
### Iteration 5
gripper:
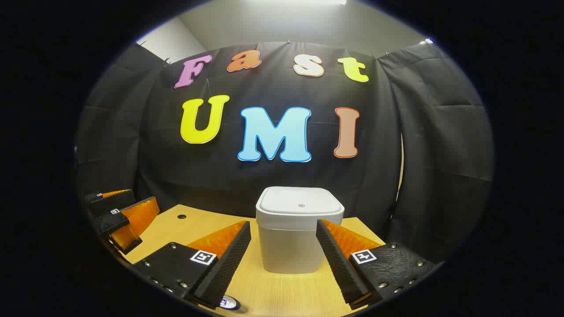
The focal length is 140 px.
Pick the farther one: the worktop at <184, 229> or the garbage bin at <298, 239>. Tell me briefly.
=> The farther one is the worktop.
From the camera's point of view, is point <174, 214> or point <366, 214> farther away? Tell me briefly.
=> The more distant is point <366, 214>.
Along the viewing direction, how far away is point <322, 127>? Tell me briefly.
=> Looks like 64.6cm.
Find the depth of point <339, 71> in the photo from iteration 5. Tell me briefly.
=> That's 62.9cm.
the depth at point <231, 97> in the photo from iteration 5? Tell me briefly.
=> Point <231, 97> in the photo from iteration 5 sits about 62.6cm away.

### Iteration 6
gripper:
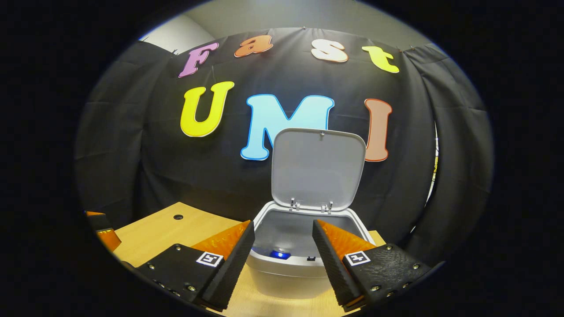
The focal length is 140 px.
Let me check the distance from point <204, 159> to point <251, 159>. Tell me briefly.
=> Looks like 23.3cm.
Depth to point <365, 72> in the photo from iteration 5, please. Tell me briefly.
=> Looks like 62.2cm.
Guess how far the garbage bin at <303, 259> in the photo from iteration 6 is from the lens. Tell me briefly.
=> Roughly 14.0cm from the viewpoint.
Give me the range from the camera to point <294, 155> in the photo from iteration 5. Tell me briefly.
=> Somewhere near 63.9cm.
